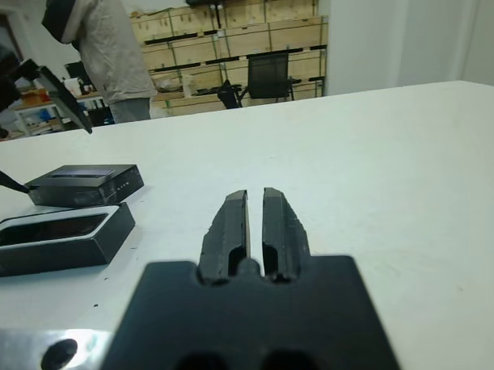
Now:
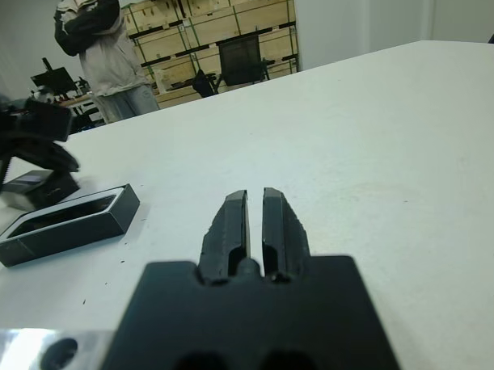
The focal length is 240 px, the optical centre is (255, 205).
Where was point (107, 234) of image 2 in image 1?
[87, 262]
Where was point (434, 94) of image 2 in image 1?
[477, 143]
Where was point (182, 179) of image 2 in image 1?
[187, 201]
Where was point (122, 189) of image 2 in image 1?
[117, 208]
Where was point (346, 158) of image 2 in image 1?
[378, 209]
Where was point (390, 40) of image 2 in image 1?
[419, 75]
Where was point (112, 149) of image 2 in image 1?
[123, 151]
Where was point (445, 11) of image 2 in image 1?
[479, 53]
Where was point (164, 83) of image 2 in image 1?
[190, 88]
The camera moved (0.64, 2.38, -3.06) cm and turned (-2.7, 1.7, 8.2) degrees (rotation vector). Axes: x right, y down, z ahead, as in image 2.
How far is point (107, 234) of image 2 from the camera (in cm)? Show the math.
Match in image 1: (87, 262)
Lens distortion: small
Corrected for the turn = (87, 262) rotated by (2.7, -1.7, -8.2) degrees = (88, 275)
Shift in y = 275 - 234 = 41 px
Pixels from centre = 275 - 205 = 70 px
Depth = (focal length · move down - pixels from centre · move ahead) / shift = (240 · 2.38 - 70 · (-3.06)) / 41 = (571.2 - (-214.2)) / 41 = 785.4 / 41 = 19.2 cm
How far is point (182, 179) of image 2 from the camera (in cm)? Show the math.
Match in image 1: (187, 201)
Lens distortion: small
Corrected for the turn = (187, 201) rotated by (2.7, -1.7, -8.2) degrees = (179, 200)
Shift in y = 200 - 179 = 21 px
Pixels from centre = 200 - 205 = -5 px
Depth = (focal length · move down - pixels from centre · move ahead) / shift = (240 · 2.38 - (-5) · (-3.06)) / 21 = (571.2 - 15.3) / 21 = 555.9 / 21 = 26.5 cm
